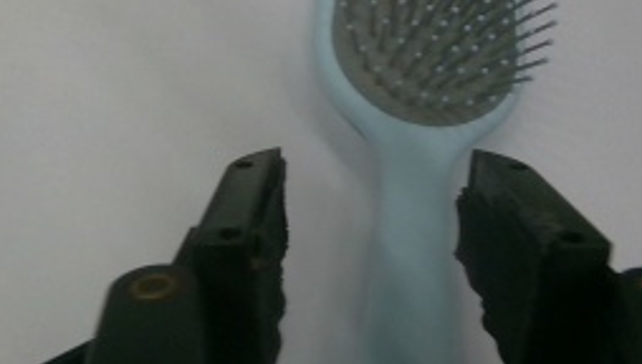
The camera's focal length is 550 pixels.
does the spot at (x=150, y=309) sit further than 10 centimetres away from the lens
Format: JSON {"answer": false}
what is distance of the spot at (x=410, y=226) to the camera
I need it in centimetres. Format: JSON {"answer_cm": 15.1}
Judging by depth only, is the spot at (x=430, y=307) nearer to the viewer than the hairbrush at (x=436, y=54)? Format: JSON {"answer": true}
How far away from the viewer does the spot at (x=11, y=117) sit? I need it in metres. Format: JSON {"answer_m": 0.168}
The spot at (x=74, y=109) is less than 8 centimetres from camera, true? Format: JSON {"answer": false}
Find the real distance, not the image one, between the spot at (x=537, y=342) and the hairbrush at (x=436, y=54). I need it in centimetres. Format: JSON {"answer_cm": 10.7}
